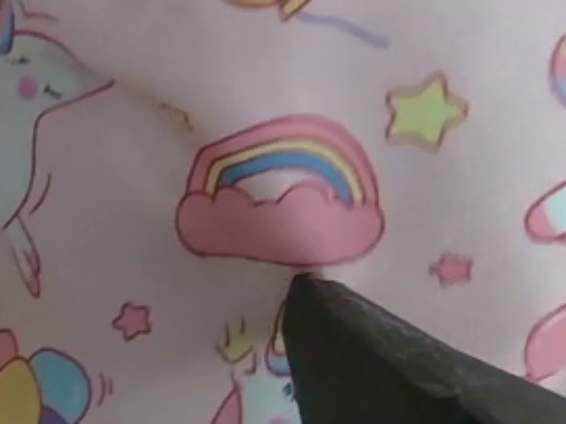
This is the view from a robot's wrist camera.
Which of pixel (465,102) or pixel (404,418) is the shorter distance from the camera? pixel (404,418)
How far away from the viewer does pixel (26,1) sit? approx. 0.124 meters
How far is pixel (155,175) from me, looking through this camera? approx. 0.134 meters
